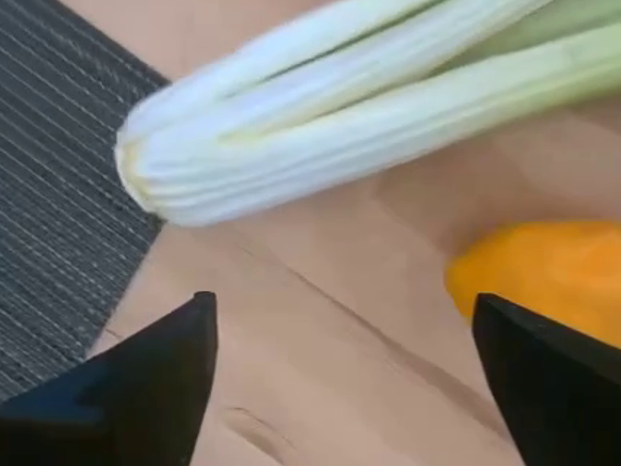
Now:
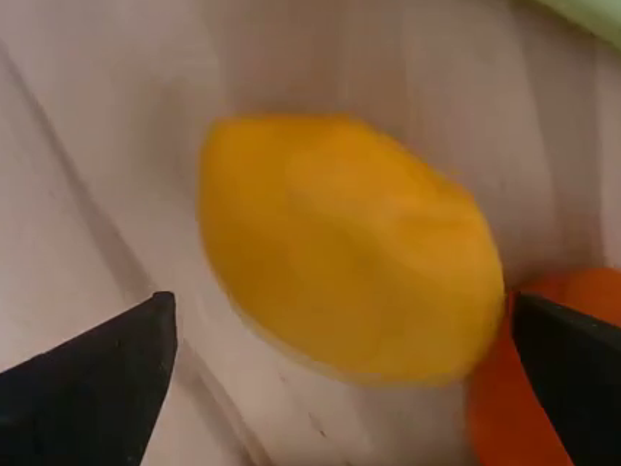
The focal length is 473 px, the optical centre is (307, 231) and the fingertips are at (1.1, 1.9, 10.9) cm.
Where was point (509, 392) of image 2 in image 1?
out of view
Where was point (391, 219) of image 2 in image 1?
[563, 266]
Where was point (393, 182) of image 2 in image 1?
[554, 246]
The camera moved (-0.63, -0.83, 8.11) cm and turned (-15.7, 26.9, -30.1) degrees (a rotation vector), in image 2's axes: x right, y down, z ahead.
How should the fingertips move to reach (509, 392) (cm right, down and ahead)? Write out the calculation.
Match in image 1: out of view, so can't triangulate
Depth ≈ 13.2 cm
Right of the camera = (x - centre x) × depth / focal length = (509 - 307) × 13.2 / 473 = 5.6 cm
Down from the camera = (y - centre y) × depth / focal length = (392 - 231) × 13.2 / 473 = 4.5 cm
Offset = (right, down, depth) - fingertips = (5.6, 4.5, 13.2) - (1.1, 1.9, 10.9) = (4.5, 2.6, 2.3) cm
Between the fingers? no
